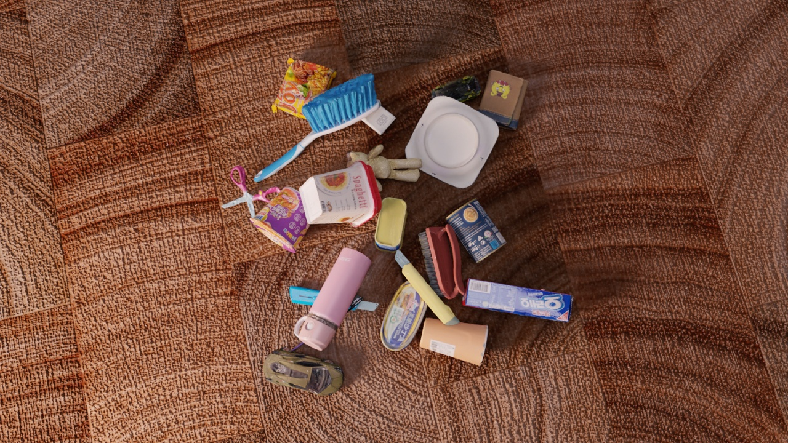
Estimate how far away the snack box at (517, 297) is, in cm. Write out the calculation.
Edges: (465, 291), (571, 308)
True span across the line of sight ~ 21.2 cm
Span in the image = sqrt((571 - 465)**2 + (308 - 291)**2) = 107 px
Focal length ~ 560 px
Depth = focal length * true span / span in the image = 560 * 21.2 / 107 = 111.0 cm
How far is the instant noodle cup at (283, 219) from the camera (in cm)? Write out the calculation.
Edges: (259, 231), (299, 191)
True span across the line of sight ~ 11.1 cm
Span in the image = sqrt((299 - 259)**2 + (231 - 191)**2) = 57 px
Depth = focal length * true span / span in the image = 560 * 11.1 / 57 = 109.1 cm
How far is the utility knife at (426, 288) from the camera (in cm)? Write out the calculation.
Edges: (395, 256), (454, 325)
True span across the line of sight ~ 17.6 cm
Span in the image = sqrt((454 - 395)**2 + (325 - 256)**2) = 91 px
Depth = focal length * true span / span in the image = 560 * 17.6 / 91 = 108.3 cm
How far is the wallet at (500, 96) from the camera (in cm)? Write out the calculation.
Edges: (515, 76), (500, 125)
True span across the line of sight ~ 11.0 cm
Span in the image = sqrt((515 - 500)**2 + (125 - 76)**2) = 51 px
Depth = focal length * true span / span in the image = 560 * 11.0 / 51 = 120.8 cm
